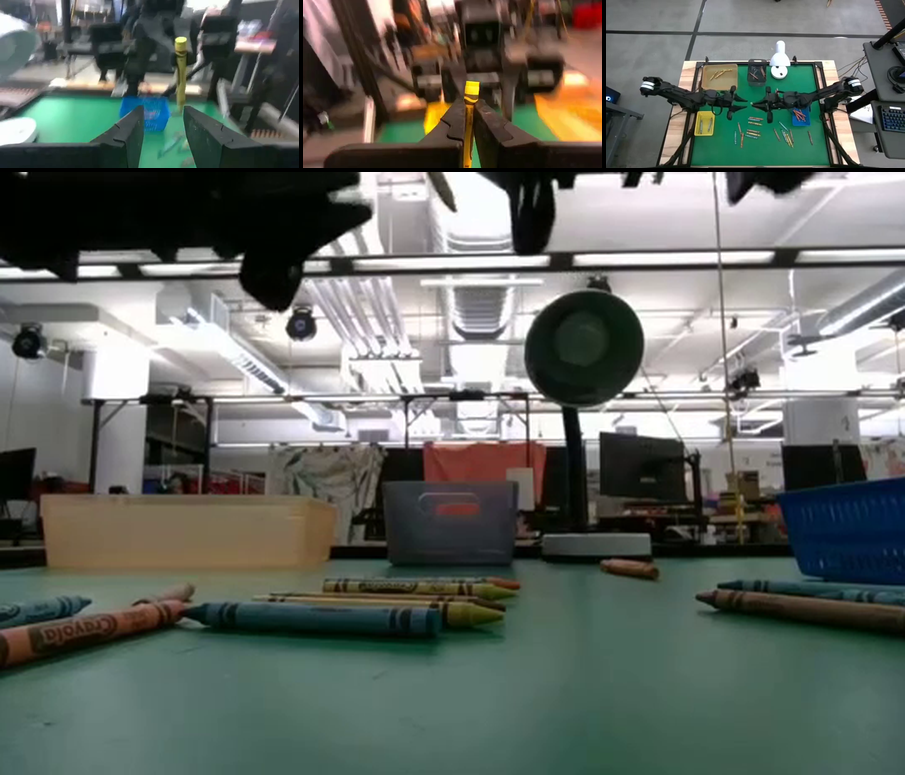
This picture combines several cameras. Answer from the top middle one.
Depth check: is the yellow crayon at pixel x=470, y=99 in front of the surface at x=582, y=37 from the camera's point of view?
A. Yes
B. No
A.
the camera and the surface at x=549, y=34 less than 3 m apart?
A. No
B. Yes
A.
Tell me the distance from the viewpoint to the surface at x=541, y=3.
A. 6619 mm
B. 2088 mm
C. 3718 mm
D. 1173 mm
C.
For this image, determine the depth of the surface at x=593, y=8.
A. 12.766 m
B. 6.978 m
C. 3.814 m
C.
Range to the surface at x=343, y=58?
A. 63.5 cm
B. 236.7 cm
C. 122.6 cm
B.
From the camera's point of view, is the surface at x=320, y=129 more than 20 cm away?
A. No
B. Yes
B.
